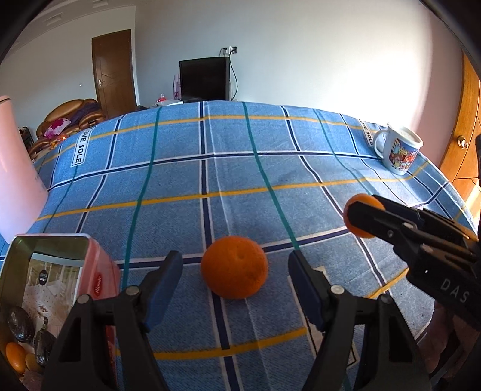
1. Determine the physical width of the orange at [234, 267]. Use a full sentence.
A grasp on the orange at [234, 267] requires a jaw opening of about 4.6cm.
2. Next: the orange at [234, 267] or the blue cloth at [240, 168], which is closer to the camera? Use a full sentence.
Comparing the orange at [234, 267] with the blue cloth at [240, 168], the nearer to the camera is the orange.
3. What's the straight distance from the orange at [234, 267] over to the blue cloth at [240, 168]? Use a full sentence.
Going straight from the orange at [234, 267] to the blue cloth at [240, 168] covers 16.1cm.
